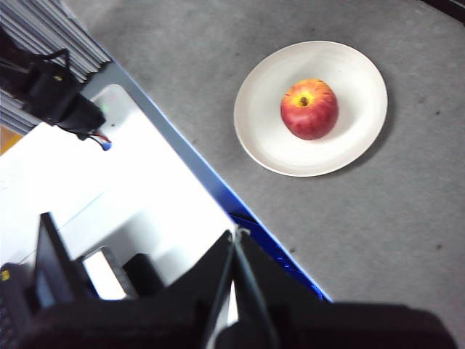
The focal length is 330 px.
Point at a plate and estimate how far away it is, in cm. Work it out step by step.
Position in the image: (357, 83)
Opposite edges: (234, 108), (386, 108)
Size in the image = 386 − 234 = 152 px
Real size ≈ 20.1 cm
Depth = focal length × real size / size in the image = 330 × 20.1 / 152 = 43.6 cm
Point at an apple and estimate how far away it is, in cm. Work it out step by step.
Position in the image: (309, 105)
Opposite edges: (292, 86), (327, 132)
Size in the image = √((327 − 292)² + (132 − 86)²) = 58 px
Real size ≈ 7.2 cm
Depth = focal length × real size / size in the image = 330 × 7.2 / 58 = 41.0 cm
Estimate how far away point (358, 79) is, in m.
0.44
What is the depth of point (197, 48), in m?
0.56
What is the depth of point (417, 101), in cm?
42.3
